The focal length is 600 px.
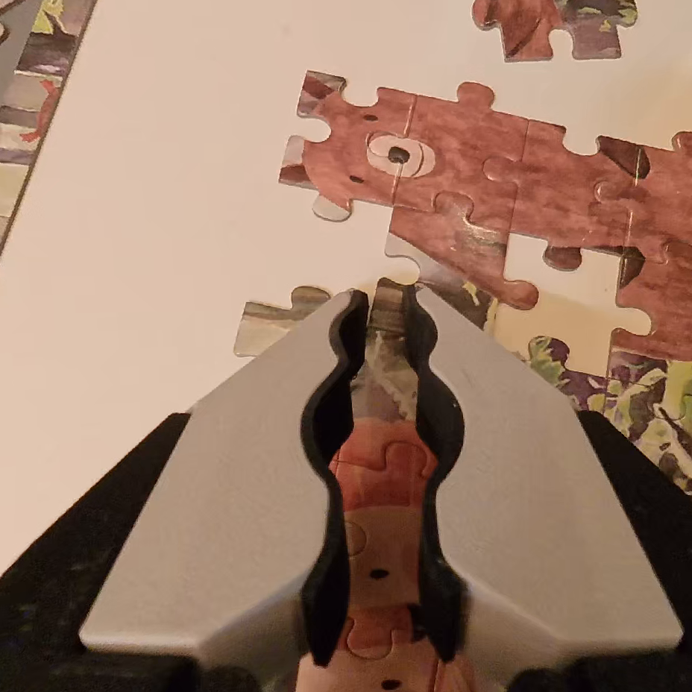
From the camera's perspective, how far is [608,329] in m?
0.151

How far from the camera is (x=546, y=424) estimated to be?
9.1 cm

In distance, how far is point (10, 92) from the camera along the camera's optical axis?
170 mm

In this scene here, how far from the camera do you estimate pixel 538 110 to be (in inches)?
6.59

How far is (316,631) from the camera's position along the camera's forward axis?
71mm

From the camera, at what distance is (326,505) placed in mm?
78

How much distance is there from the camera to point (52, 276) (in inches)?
6.19

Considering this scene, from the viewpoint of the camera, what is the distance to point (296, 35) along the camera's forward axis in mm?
174

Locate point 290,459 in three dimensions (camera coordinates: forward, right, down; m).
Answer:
(0.088, -0.008, 0.017)

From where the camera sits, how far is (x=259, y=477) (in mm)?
85
